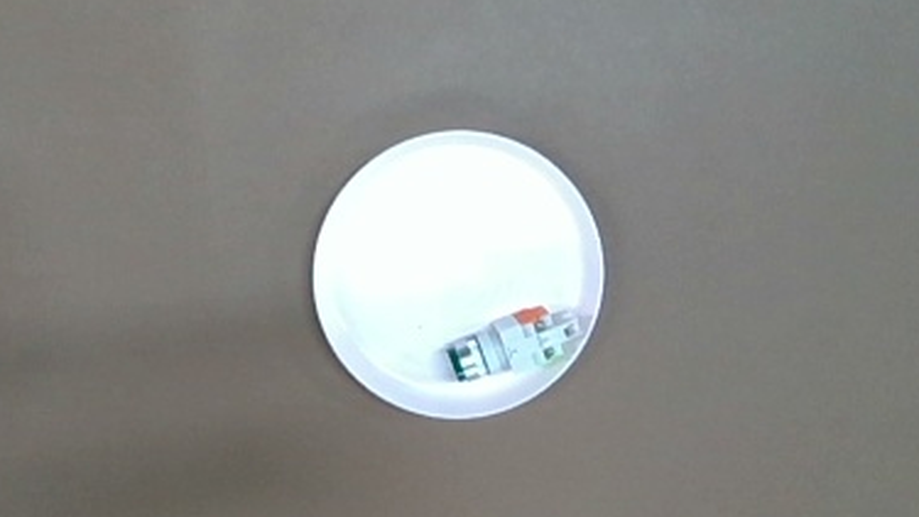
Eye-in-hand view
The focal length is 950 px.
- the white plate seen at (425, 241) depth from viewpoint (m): 0.617
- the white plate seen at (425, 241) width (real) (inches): 7.4
